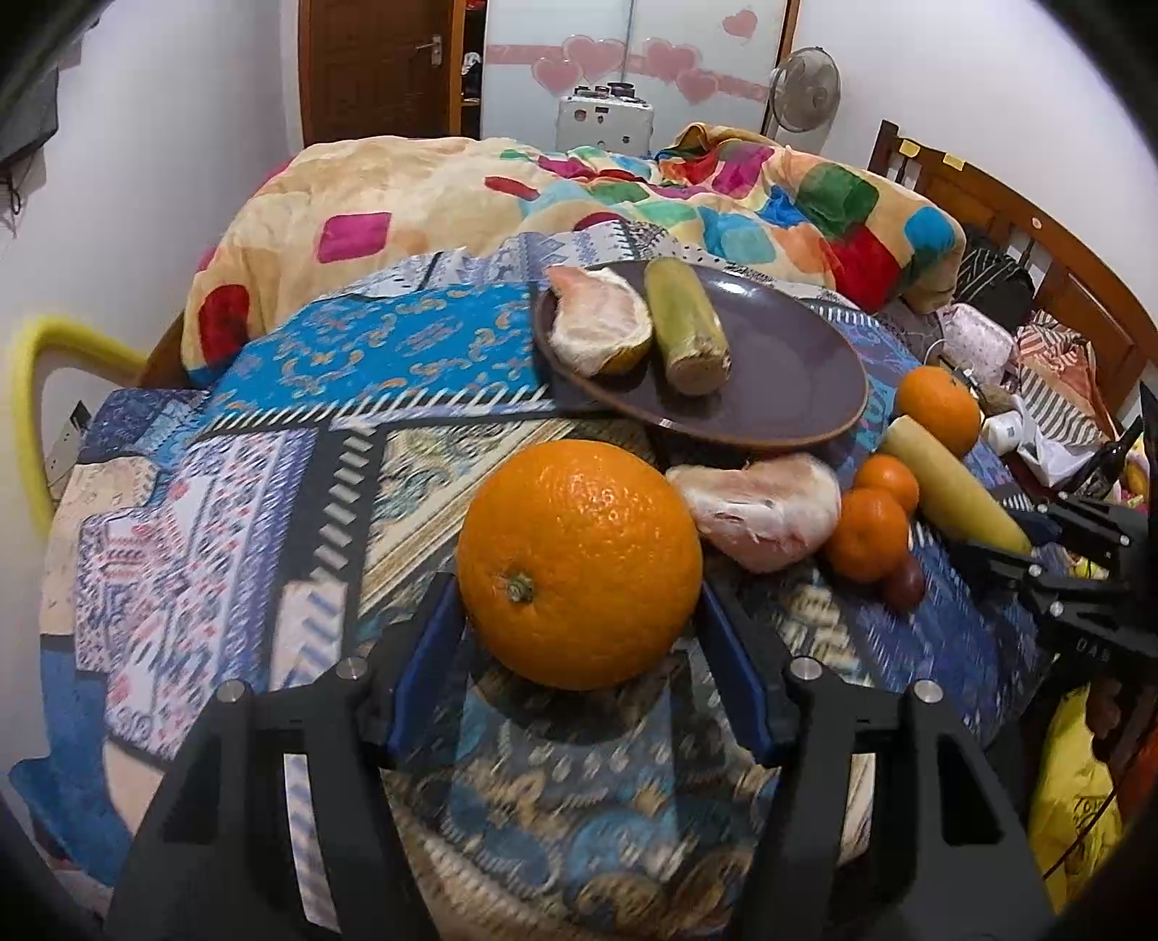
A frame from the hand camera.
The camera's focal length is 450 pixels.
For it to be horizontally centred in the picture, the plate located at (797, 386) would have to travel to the left.
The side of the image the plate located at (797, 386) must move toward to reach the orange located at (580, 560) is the left.
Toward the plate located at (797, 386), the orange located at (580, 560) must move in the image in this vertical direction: up.
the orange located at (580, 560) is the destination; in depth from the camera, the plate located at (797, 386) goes closer
